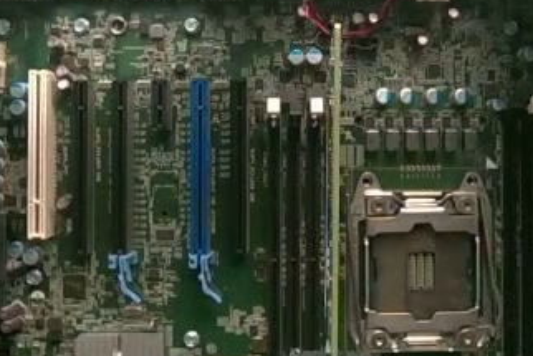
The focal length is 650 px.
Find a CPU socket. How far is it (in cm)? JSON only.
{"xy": [414, 244], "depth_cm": 34.6}
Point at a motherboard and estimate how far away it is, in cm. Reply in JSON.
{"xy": [234, 186], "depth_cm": 34.6}
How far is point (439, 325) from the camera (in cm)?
34.3
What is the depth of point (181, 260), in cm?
34.6
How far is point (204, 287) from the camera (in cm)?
32.9
